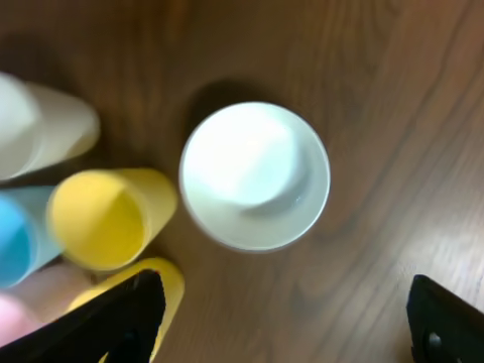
measured fingertip distance to the white bowl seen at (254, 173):
20.9 centimeters
